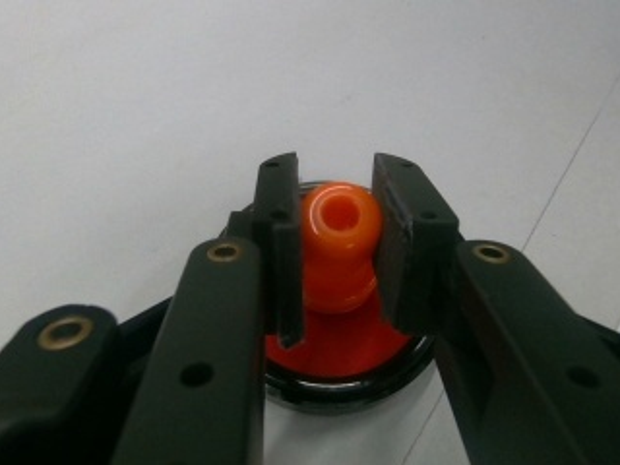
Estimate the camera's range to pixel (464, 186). 14.9 centimetres
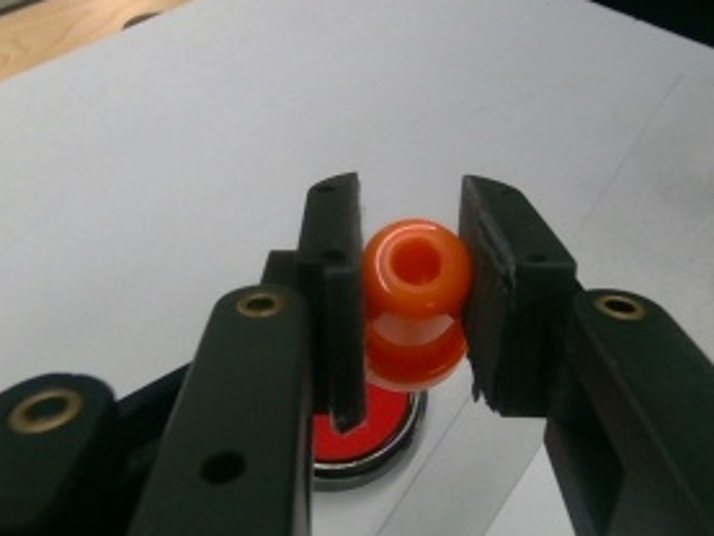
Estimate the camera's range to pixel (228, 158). 28.5 centimetres
